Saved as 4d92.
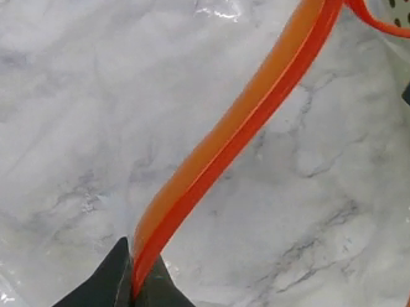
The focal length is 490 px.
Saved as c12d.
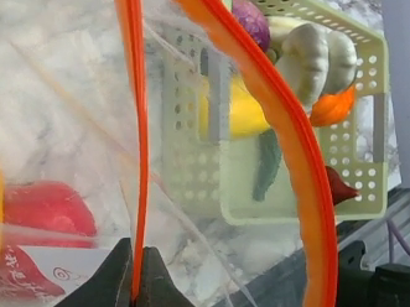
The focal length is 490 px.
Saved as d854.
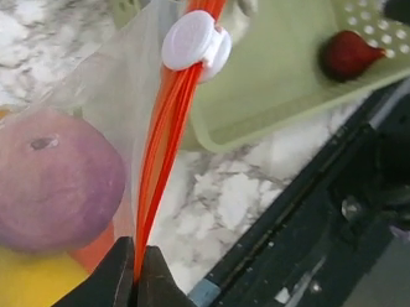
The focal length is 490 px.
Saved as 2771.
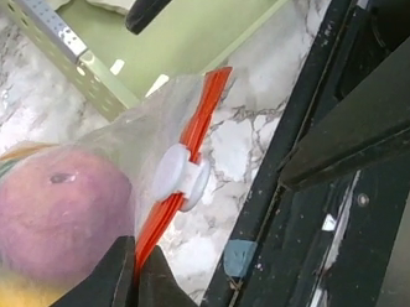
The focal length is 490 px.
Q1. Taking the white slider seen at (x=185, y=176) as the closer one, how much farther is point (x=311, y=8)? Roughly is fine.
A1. 15 in.

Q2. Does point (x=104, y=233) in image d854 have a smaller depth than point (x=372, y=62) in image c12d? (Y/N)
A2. Y.

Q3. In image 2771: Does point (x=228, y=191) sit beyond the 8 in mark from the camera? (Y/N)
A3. Y.

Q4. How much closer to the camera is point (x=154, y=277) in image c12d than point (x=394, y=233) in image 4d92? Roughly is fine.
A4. 10 in.

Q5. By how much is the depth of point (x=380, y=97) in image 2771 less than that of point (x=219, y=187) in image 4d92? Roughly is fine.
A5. 9 in.

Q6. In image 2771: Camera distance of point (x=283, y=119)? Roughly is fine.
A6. 18 in.

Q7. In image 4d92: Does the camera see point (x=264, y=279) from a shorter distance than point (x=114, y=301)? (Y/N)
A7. N.

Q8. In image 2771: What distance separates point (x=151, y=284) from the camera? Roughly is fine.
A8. 4 in.

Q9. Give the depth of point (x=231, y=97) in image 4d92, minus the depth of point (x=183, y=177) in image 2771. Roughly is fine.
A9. 9 in.

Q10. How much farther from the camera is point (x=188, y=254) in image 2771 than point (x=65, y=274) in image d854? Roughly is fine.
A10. 7 in.

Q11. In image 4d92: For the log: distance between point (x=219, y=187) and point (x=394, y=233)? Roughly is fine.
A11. 5 in.

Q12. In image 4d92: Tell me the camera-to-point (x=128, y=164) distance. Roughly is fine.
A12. 13 in.

